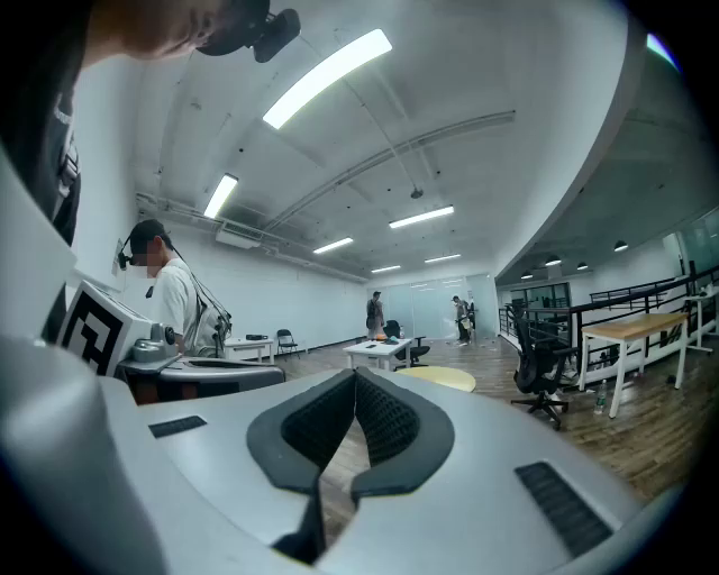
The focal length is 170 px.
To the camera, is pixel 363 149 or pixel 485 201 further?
pixel 485 201

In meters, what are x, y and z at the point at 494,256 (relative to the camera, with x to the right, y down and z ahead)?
(4.563, -0.921, 4.707)

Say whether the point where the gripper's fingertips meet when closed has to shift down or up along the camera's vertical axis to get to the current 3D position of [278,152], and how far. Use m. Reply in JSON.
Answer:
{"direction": "up", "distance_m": 1.996}

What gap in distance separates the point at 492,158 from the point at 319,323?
6.222 meters

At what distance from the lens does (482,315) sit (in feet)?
17.053

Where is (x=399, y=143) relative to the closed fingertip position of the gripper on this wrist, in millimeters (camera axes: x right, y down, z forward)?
(601, -2042, 1848)

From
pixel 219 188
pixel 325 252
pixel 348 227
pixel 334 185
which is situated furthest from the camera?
pixel 325 252

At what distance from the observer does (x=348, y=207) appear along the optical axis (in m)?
3.844

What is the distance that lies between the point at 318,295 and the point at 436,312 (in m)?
4.395

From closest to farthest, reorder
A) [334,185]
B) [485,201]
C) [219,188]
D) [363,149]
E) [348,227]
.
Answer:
[219,188], [363,149], [334,185], [485,201], [348,227]

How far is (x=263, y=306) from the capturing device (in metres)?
4.223

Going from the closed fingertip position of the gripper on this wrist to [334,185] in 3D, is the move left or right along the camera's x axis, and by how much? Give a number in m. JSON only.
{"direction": "left", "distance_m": 0.402}

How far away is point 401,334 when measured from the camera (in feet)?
7.675

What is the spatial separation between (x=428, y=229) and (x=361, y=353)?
4.593 meters

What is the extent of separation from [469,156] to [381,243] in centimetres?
406.5

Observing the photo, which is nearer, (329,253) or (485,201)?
(485,201)

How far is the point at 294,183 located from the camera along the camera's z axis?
268.3 cm

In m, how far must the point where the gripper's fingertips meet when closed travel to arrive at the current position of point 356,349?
1.990

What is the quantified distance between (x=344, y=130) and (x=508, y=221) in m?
3.689

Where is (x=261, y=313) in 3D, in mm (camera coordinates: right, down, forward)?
(-2546, 785, 4140)

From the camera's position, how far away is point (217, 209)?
7.079ft

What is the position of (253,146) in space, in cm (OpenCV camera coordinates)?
(-146.6, -195.1, 178.7)

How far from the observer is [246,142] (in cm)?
168.2

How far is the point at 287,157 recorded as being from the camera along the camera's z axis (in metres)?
2.125

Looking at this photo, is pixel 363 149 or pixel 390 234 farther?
pixel 390 234

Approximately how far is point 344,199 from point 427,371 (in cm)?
357.3

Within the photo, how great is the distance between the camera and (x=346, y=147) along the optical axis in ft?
6.813
